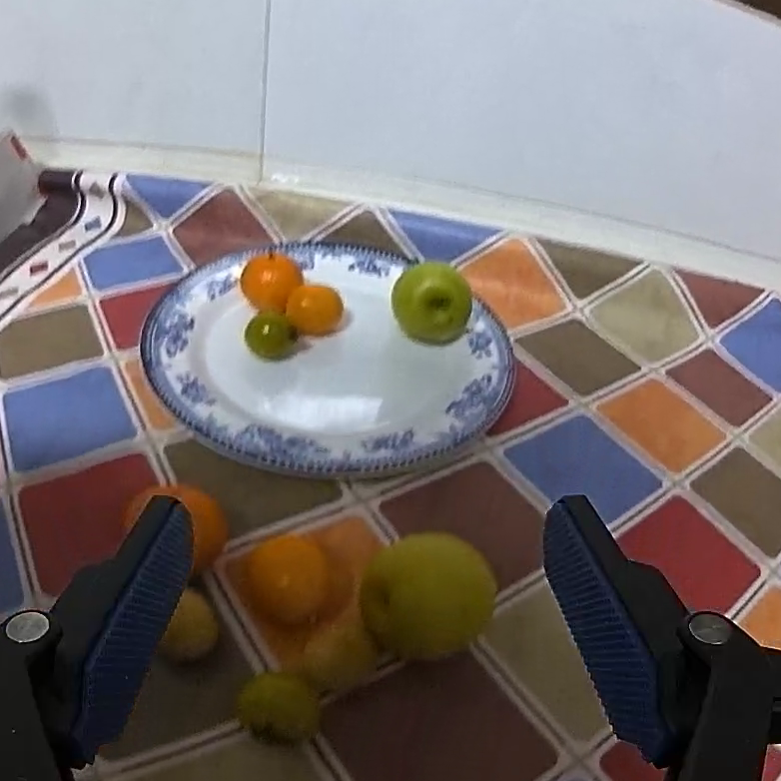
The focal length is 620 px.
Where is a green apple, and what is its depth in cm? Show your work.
Position in the image: (431, 301)
Edges: (390, 304), (473, 304)
Span in pixels = 473 - 390 = 83 px
Real span ≈ 5.0 cm
Depth = focal length · real span / span in pixels = 620 · 5.0 / 83 = 37.3 cm
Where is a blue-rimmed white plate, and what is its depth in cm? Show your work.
Position in the image: (338, 377)
Edges: (140, 355), (513, 366)
Span in pixels = √((513 - 140)² + (366 - 355)²) = 373 px
Real span ≈ 21.3 cm
Depth = focal length · real span / span in pixels = 620 · 21.3 / 373 = 35.4 cm
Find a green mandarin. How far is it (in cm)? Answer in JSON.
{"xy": [270, 335], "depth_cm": 34.3}
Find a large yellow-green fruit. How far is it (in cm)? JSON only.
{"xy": [427, 594], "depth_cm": 19.6}
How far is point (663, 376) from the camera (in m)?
0.383
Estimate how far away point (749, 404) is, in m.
0.365
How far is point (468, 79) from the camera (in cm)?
40.3
